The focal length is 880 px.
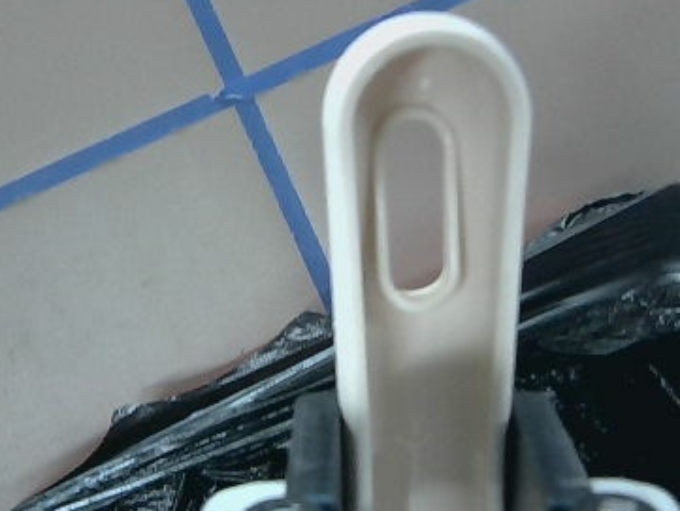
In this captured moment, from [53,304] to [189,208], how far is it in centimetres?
7.3

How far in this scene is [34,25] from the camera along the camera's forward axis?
0.393 metres

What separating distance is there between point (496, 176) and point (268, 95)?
265 mm

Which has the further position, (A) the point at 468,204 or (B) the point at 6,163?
(B) the point at 6,163

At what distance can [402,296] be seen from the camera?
15.7 cm

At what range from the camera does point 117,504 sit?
349mm

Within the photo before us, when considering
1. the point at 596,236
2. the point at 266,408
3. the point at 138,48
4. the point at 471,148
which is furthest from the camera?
the point at 138,48

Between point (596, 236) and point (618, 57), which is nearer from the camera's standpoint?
point (596, 236)

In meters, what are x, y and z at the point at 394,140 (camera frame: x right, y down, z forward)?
(0.024, -0.051, 0.390)

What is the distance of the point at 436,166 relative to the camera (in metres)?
0.395

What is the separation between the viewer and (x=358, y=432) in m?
0.156

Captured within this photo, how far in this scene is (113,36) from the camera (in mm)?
394

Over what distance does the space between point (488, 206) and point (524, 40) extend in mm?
273

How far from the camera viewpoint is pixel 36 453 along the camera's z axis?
0.397 m

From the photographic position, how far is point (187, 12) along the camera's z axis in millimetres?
394

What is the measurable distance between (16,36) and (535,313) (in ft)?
0.849

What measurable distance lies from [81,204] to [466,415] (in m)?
0.276

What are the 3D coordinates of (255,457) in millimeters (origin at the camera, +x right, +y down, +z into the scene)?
(-33, 79, 348)

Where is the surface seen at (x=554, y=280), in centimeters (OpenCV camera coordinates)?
(7.3, 0.8, 29.7)

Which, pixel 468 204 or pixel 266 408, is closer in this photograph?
pixel 468 204

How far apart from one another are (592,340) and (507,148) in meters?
0.182

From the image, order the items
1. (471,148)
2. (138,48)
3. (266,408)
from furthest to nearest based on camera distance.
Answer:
(138,48) → (266,408) → (471,148)

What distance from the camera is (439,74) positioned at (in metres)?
0.138
